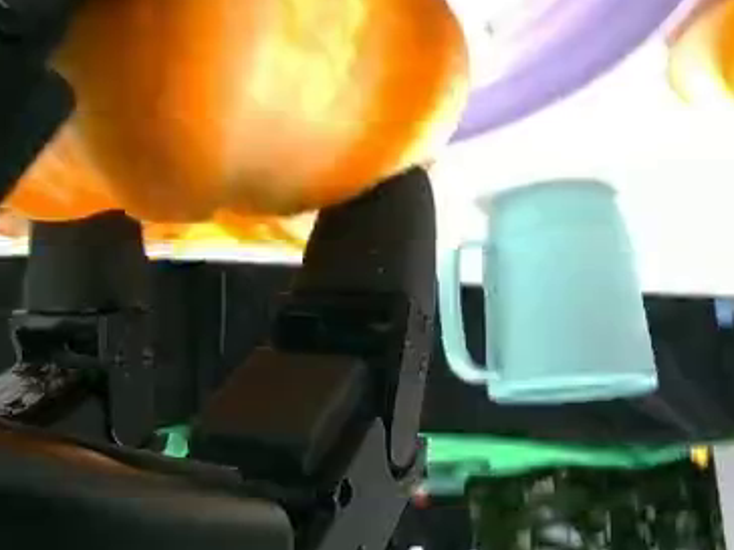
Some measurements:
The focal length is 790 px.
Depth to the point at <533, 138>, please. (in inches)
Around 12.8 inches
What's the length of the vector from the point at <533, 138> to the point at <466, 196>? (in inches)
Around 2.6 inches
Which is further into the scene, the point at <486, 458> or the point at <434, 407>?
The point at <486, 458>
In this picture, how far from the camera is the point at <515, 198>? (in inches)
Around 15.0 inches
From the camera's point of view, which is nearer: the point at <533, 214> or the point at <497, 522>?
The point at <533, 214>
